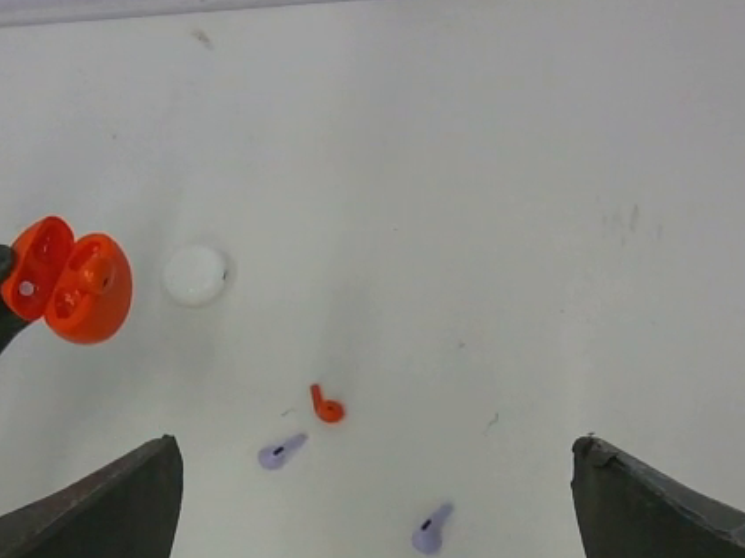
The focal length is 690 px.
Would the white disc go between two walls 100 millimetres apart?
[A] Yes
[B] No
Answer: A
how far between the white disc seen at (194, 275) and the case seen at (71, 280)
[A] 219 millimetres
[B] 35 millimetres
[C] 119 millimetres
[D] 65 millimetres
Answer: A
